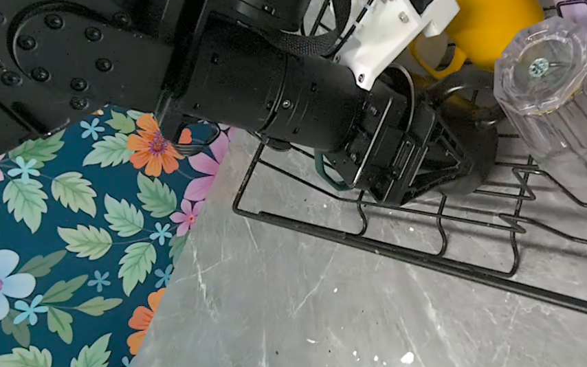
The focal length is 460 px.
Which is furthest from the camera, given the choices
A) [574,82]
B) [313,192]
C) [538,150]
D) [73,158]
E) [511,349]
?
[73,158]

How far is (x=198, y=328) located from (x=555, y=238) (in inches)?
19.05

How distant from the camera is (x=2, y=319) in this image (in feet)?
2.516

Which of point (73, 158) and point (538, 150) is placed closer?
point (538, 150)

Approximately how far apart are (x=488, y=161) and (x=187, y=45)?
0.770ft

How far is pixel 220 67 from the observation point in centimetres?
26.6

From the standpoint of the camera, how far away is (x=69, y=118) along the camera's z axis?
257mm

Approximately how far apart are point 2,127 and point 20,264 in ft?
1.919

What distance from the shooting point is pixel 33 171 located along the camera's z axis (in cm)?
77.5

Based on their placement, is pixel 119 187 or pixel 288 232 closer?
pixel 288 232

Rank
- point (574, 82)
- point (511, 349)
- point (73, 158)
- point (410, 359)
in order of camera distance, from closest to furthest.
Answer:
point (574, 82) → point (511, 349) → point (410, 359) → point (73, 158)

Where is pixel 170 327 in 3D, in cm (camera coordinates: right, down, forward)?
(-15.6, 18.5, 72.5)

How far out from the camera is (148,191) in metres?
0.854

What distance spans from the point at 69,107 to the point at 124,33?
0.140 feet

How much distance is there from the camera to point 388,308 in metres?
0.430

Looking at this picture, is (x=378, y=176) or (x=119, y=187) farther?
(x=119, y=187)

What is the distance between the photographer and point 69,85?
244 mm

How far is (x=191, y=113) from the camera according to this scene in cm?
27.7

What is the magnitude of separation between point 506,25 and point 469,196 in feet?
0.479

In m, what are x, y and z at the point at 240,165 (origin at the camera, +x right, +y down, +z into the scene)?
(-0.071, -0.027, 0.766)

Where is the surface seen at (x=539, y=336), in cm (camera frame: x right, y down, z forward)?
(17.8, 10.6, 30.8)

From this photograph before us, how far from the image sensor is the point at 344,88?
0.299 m
